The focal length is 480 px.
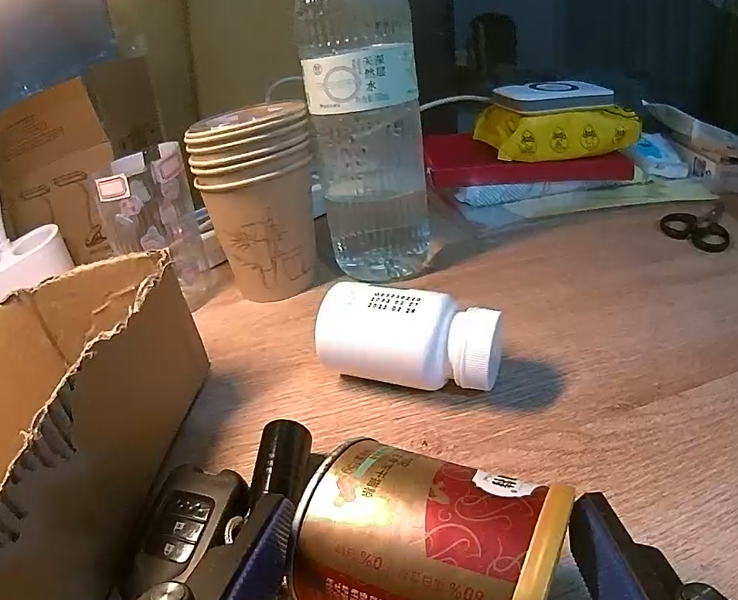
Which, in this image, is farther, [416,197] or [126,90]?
[126,90]

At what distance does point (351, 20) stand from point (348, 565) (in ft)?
0.772

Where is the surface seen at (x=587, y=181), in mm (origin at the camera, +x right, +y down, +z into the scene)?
(181, -106, 366)

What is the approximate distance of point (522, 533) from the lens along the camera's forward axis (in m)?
0.086

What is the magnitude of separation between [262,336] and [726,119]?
0.820m

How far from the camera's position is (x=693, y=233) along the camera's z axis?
11.85 inches

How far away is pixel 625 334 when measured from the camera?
0.220 metres

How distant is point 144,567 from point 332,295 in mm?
134

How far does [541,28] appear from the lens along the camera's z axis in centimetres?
48.4

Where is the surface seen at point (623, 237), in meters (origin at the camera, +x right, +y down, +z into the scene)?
(0.181, -0.050, 0.308)

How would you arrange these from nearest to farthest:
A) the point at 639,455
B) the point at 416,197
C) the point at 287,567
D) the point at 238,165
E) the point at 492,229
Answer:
the point at 287,567, the point at 639,455, the point at 238,165, the point at 416,197, the point at 492,229

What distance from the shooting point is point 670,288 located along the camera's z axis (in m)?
0.248

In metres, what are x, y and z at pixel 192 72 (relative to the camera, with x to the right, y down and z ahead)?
(-0.165, -0.211, 0.380)

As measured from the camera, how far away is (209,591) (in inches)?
2.75

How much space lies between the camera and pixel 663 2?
1.578 feet

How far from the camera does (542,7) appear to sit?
0.469m

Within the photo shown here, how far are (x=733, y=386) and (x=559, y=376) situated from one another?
3.55 inches

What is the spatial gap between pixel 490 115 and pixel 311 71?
0.202 meters

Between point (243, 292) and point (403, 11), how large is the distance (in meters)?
0.191

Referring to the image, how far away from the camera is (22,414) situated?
0.212 m

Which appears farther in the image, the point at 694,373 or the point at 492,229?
the point at 492,229

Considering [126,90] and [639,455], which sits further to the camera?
[126,90]

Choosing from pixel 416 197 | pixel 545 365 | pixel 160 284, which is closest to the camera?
pixel 160 284
